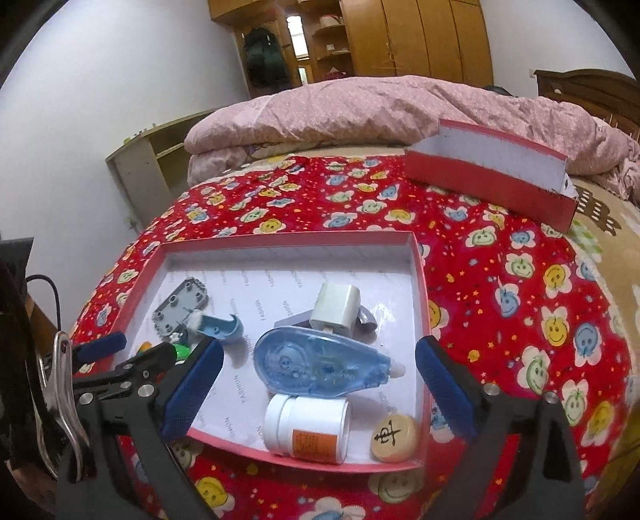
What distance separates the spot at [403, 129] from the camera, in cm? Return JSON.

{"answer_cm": 55.5}

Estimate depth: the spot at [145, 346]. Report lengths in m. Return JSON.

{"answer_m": 0.188}

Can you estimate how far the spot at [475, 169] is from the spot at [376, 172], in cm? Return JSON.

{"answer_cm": 18.8}

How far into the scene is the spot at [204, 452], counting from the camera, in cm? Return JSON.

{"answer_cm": 13.2}

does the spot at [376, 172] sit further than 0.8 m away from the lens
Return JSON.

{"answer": false}

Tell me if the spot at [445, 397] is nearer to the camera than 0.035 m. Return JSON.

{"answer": false}

